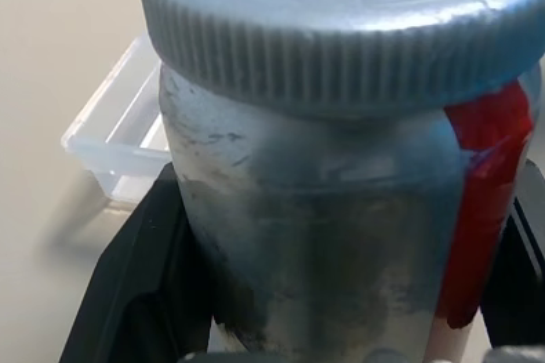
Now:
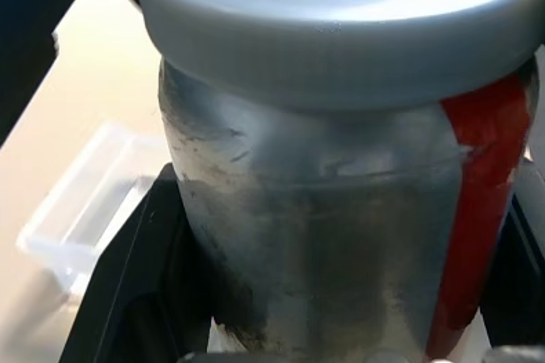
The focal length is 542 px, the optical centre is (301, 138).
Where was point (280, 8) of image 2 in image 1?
moved
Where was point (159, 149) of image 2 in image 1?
hidden
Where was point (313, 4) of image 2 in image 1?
moved
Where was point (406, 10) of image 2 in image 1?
moved
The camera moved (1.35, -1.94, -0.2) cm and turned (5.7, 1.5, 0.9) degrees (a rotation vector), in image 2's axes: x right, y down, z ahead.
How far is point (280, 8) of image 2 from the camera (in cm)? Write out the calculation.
In image 1: it moved, so can't triangulate
Depth ≈ 6.1 cm
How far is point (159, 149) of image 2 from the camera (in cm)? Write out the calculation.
In image 1: hidden, so can't triangulate
Depth ≈ 35.7 cm
